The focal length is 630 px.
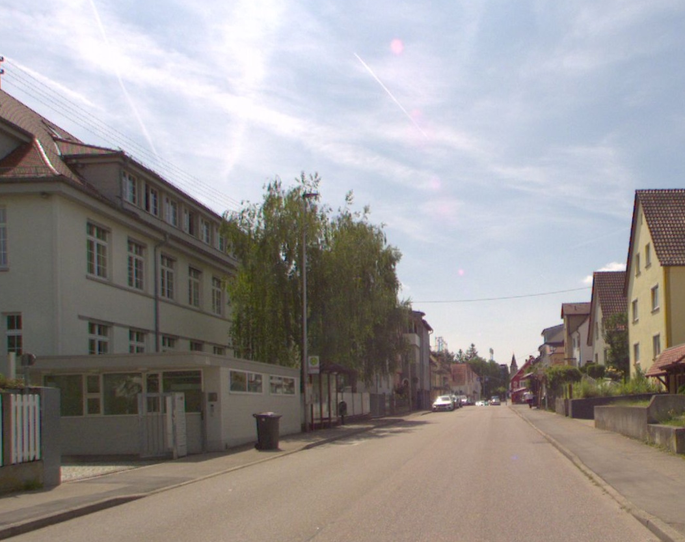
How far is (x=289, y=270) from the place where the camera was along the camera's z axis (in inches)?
1259

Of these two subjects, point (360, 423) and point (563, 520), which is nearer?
point (563, 520)

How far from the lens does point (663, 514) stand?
5.99 metres

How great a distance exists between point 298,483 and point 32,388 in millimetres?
4965

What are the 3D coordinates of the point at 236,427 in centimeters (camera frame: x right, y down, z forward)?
(-313, 480, 2020)

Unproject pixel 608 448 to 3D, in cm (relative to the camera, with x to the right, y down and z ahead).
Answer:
(607, 391, 1320)

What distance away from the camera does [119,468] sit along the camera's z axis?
15.8 meters

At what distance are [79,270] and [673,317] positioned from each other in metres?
27.3

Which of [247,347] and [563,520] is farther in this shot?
[247,347]

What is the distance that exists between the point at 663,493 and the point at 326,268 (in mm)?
22817

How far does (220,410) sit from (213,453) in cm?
145

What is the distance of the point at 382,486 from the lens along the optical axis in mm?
9865

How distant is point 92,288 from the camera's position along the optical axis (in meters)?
24.7

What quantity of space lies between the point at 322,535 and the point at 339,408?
84.3 ft

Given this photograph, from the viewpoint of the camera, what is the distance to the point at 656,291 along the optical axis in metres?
34.0

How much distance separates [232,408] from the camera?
20091 millimetres

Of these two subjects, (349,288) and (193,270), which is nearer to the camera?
(349,288)

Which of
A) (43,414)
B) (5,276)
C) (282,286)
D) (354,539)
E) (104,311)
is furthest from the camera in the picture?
(282,286)

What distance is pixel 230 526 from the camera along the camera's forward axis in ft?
25.3

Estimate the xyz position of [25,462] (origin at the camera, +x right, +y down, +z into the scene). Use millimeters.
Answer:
(-5383, 3397, 12274)

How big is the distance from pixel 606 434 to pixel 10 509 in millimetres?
14507

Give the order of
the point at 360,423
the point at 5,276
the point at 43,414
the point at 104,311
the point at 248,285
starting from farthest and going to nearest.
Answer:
1. the point at 360,423
2. the point at 248,285
3. the point at 104,311
4. the point at 5,276
5. the point at 43,414

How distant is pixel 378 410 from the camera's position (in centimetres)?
4300
